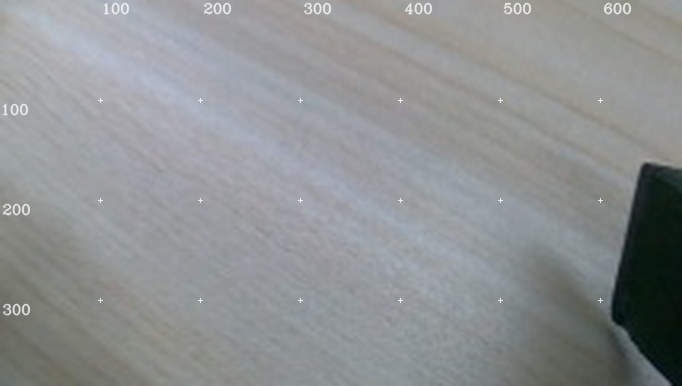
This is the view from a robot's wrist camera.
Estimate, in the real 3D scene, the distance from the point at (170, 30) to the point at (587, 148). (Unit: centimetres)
7.2
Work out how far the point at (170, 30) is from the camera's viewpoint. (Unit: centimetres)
11.7
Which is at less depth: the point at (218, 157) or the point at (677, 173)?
point at (677, 173)
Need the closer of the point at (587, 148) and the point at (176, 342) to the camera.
point at (176, 342)
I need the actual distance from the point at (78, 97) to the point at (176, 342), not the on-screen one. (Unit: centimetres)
4.4
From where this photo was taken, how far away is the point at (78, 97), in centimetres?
10.9
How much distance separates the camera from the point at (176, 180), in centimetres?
10.7
